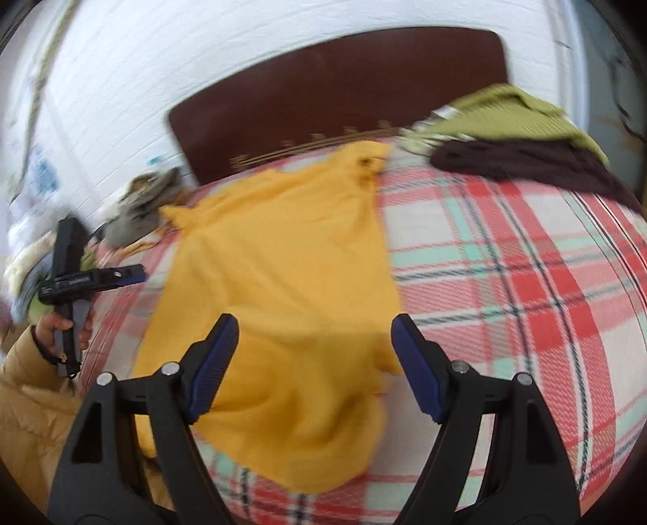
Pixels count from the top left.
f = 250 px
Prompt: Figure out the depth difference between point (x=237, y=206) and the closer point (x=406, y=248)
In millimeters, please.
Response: 136

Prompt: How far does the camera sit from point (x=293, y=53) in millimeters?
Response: 380

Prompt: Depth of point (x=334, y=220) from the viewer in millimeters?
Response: 303

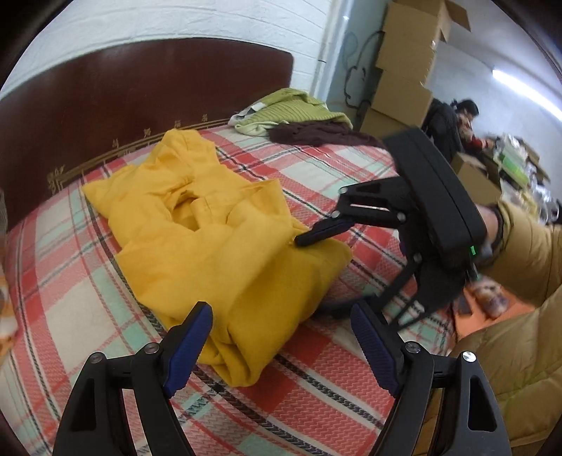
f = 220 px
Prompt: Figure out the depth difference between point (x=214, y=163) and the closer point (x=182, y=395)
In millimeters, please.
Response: 197

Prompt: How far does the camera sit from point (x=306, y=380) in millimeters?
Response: 140

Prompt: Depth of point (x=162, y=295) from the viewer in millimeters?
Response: 138

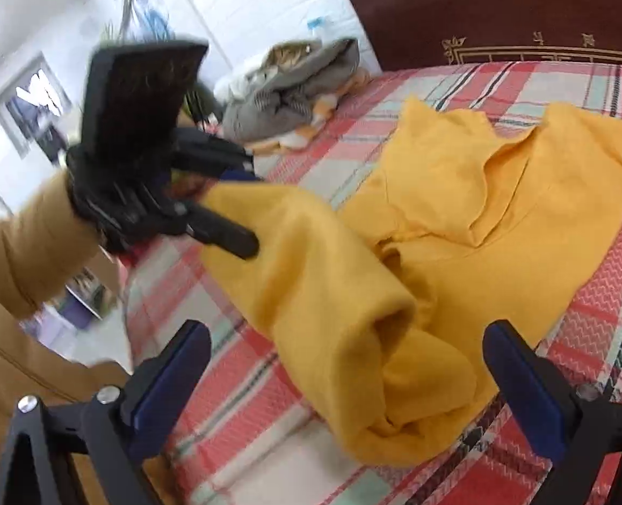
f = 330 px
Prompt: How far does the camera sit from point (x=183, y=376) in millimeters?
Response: 96

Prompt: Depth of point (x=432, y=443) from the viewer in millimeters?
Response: 132

